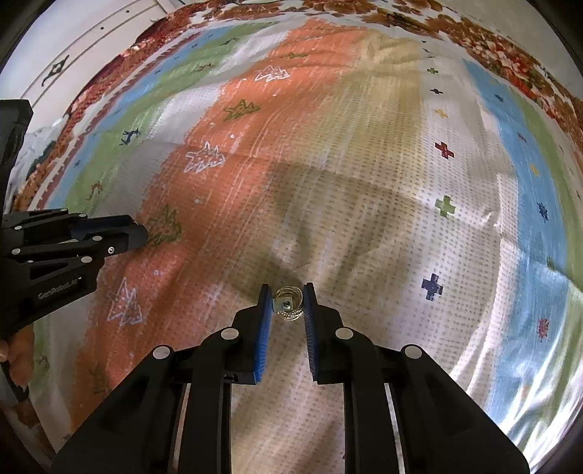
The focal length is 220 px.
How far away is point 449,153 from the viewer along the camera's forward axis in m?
0.143

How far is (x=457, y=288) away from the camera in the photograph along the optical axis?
11.0cm

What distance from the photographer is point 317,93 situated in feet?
0.615

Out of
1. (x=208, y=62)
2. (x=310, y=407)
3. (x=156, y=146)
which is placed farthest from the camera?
(x=208, y=62)

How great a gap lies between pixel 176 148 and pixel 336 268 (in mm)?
181

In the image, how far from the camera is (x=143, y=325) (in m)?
0.126

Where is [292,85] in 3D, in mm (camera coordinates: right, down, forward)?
(2, -162, 197)

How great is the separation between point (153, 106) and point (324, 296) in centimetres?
30.8

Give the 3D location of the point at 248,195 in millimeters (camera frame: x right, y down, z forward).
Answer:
(-30, -30, 153)

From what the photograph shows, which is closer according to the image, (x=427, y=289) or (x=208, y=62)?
(x=427, y=289)

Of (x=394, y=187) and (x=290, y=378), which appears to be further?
(x=394, y=187)

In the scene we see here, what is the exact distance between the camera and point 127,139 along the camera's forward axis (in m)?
0.205

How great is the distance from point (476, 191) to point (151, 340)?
0.869 ft

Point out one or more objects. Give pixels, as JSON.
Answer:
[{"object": "wider golden ring", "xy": [288, 308]}]

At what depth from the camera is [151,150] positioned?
18.8cm

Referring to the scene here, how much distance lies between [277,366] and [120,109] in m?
0.433

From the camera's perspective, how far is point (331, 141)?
159 millimetres

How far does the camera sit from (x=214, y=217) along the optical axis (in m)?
0.151
